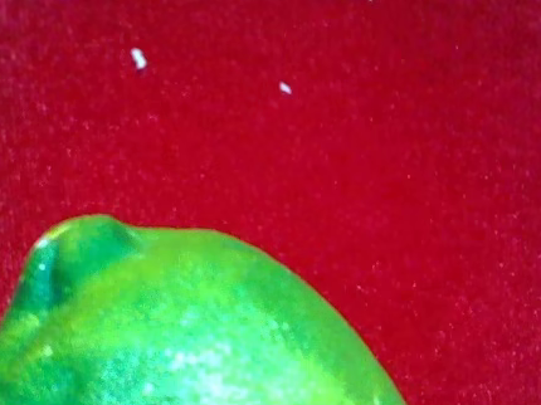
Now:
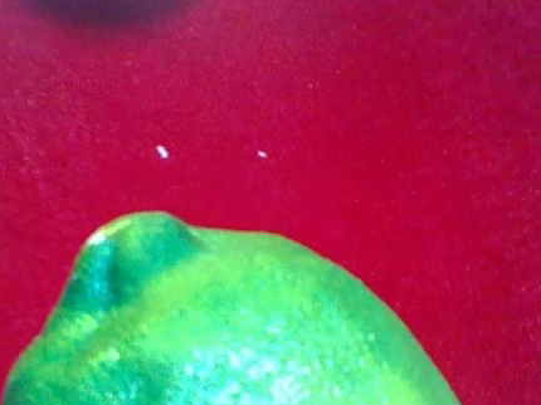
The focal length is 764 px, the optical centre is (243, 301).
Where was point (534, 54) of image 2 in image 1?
out of view
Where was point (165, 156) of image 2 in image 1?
[142, 65]
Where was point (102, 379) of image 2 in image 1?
moved
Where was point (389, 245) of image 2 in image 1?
[442, 249]
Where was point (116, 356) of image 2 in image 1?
moved
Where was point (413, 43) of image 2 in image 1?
out of view
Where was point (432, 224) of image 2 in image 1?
[505, 228]
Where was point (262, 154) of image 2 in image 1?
[285, 88]
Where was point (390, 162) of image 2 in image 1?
[464, 131]
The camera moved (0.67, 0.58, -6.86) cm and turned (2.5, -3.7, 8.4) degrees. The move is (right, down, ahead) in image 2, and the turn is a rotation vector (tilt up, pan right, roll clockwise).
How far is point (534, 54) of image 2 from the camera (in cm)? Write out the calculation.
Same point in image 1: out of view, so can't triangulate
Depth ~ 22.5 cm
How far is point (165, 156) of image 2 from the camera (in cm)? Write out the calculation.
Same point in image 1: (142, 65)
Lens distortion: small
Corrected for the turn = (142, 65) rotated by (-2.5, 3.7, -8.4) degrees = (162, 116)
Parallax in y = 116 - 156 = -40 px
Pixels from centre = 116 - 301 = -185 px
Depth = (focal length * move down - pixels from centre * move ahead) / parallax = (764 * 0.58 - (-185) * (-6.86)) / (-40) = (443.12 - 1269.1) / (-40) = -825.98 / (-40) = 20.6 cm
